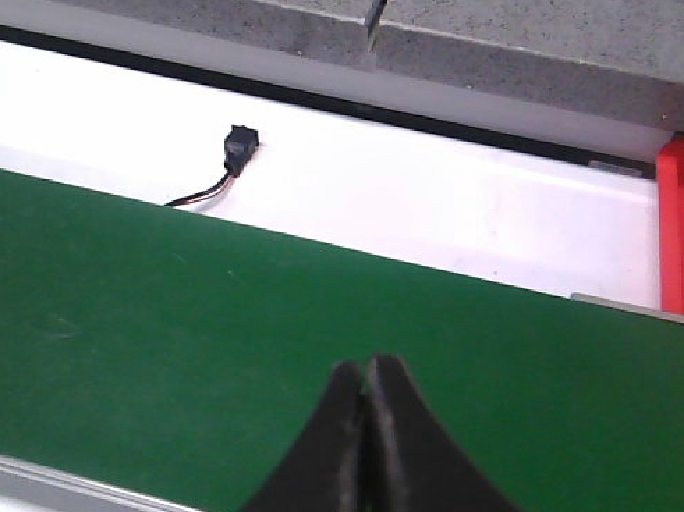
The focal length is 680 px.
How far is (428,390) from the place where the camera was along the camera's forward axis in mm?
324

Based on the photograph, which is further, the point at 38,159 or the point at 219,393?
the point at 38,159

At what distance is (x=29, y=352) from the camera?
33.1 centimetres

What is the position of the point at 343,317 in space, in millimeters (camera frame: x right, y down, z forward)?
(1, 31, 346)

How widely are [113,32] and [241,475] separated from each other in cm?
38.9

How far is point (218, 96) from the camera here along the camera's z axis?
54.6 cm

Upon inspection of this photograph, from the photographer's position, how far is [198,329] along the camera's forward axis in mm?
340

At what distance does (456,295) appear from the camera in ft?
1.162

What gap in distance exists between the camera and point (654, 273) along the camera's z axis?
45.2 cm

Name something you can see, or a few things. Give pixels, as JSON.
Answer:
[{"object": "cable", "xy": [237, 152]}]

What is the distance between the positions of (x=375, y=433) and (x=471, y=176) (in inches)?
16.91

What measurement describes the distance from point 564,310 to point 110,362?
22.4 centimetres

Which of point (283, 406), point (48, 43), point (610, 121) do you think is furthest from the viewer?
point (48, 43)

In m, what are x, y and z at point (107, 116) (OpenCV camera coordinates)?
(-0.179, -0.107, 0.528)

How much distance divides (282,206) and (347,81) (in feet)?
0.374

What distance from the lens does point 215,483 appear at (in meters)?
0.297

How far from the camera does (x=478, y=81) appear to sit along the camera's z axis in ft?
1.529

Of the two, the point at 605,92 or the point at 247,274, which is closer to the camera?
the point at 247,274
